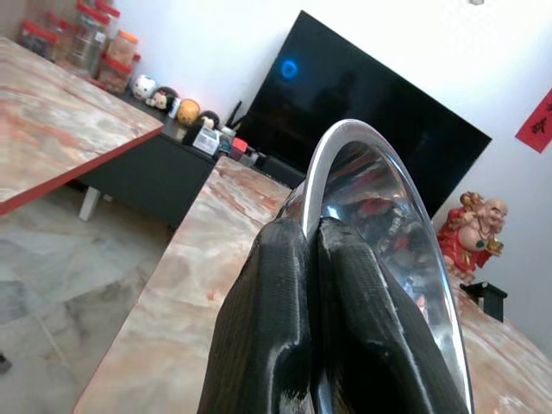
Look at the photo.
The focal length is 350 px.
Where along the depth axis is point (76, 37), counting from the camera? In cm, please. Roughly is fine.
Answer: 128 cm
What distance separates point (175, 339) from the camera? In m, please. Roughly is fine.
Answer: 0.28 m
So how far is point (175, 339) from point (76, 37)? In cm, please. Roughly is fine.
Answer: 141 cm
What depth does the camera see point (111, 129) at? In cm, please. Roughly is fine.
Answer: 63 cm
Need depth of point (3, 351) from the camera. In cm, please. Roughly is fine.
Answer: 89 cm
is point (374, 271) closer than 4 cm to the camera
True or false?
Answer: False
